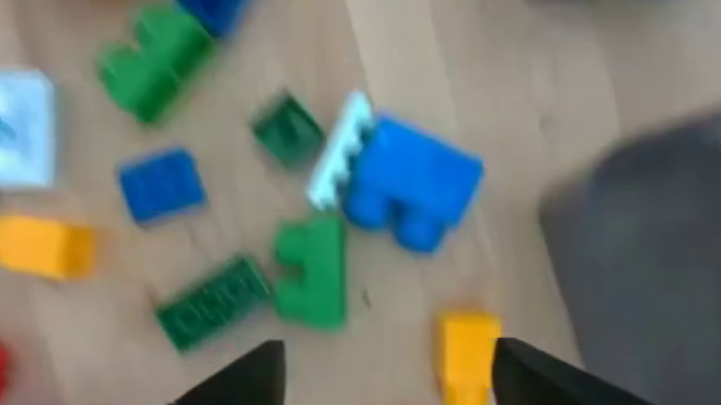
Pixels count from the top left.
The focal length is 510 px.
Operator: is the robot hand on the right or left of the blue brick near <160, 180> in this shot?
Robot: right
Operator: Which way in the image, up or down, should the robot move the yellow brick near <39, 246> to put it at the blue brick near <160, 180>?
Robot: up
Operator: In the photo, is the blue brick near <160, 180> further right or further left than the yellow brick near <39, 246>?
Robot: right
